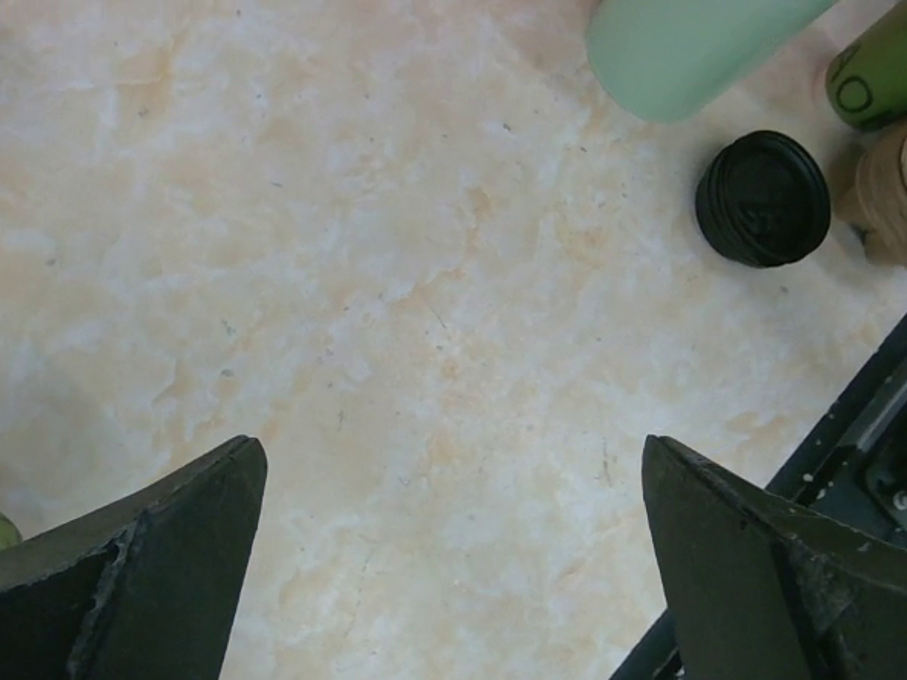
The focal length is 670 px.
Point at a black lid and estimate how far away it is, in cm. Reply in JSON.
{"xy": [763, 192], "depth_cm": 46.4}
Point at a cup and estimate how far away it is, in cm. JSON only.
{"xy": [903, 68], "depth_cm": 44.9}
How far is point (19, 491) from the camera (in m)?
0.34
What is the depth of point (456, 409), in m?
0.41
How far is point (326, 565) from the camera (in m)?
0.37
